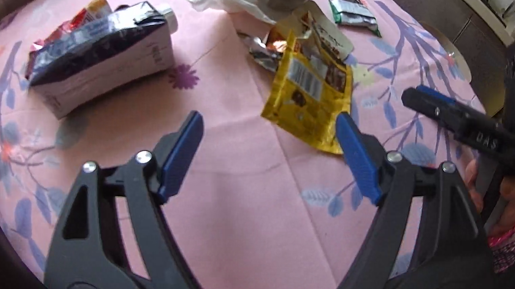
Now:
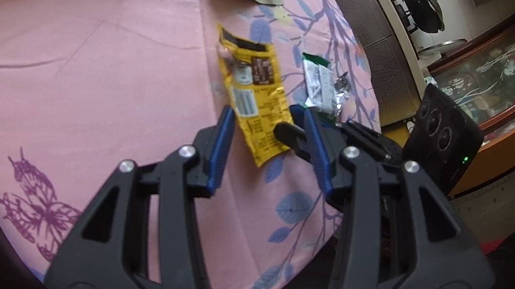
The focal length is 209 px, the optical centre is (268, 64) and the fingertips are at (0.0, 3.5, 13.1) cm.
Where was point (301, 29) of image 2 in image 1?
[387, 78]
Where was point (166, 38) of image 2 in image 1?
[245, 166]
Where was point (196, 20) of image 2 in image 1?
[270, 136]
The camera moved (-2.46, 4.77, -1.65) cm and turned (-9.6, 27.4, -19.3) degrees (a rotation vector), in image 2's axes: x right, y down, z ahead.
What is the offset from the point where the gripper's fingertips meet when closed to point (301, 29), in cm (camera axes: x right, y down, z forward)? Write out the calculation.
Match in image 1: (387, 78)
Lens distortion: too large to triangulate
Estimated depth: about 27.0 cm
Right of the camera = (x - centre x) * depth / focal length = (301 - 268) * 27.0 / 209 = 4.3 cm
Down from the camera = (y - centre y) * depth / focal length = (29 - 64) * 27.0 / 209 = -4.5 cm
From the fingertips = (right, down, depth) - fingertips = (4.3, -4.5, 27.0) - (0.0, 3.5, 13.1) = (4.3, -8.0, 13.9) cm
Is that point where the fingertips would close? no
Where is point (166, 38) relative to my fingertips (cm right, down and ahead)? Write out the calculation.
Match in image 1: (245, 166)
Lens distortion: too large to triangulate
Estimated depth: about 12.7 cm
Right of the camera: about -6.8 cm
Down from the camera: about -1.8 cm
From the fingertips = (right, down, depth) - fingertips = (-6.8, -1.8, 12.7) - (0.0, 3.5, 13.1) = (-6.8, -5.3, -0.4) cm
Is that point where the fingertips would close? no
